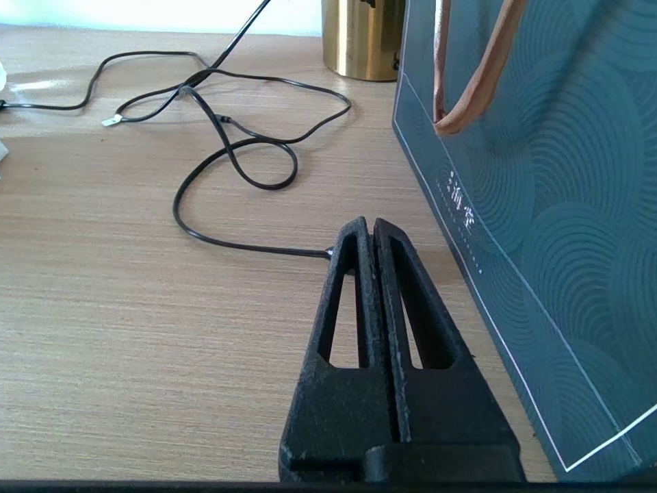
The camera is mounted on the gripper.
point x=110, y=473 depth (centimeters): 20.6
distance from point x=137, y=161 to point x=638, y=217 (centimeters): 37.4
point x=397, y=53 depth (centimeters): 46.4
